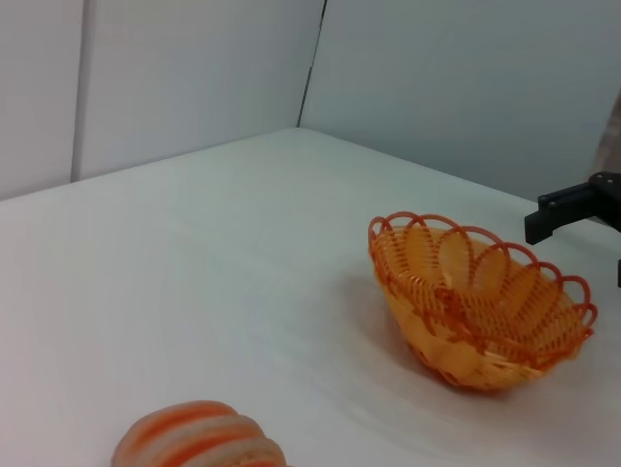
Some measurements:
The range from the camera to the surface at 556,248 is 65 centimetres.
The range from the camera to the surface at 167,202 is 54 centimetres.
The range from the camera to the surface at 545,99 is 76 centimetres.
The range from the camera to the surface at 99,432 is 29 centimetres.
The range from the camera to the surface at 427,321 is 37 centimetres.
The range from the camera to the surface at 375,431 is 33 centimetres.
